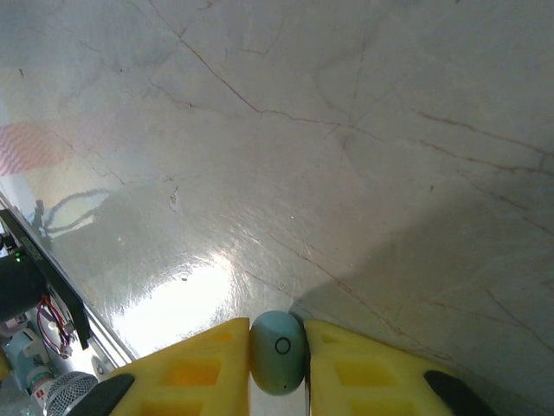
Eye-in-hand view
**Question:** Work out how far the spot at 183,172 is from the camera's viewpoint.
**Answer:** Maybe 0.107 meters.

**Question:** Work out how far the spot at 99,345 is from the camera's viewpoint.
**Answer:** Maybe 0.315 meters.

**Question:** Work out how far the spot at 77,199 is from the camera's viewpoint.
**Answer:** Maybe 0.195 meters.

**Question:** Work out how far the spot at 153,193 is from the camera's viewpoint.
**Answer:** Maybe 0.127 meters.

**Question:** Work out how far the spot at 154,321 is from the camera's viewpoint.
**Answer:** Maybe 0.180 meters.

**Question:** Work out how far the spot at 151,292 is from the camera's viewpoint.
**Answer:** Maybe 0.167 meters.

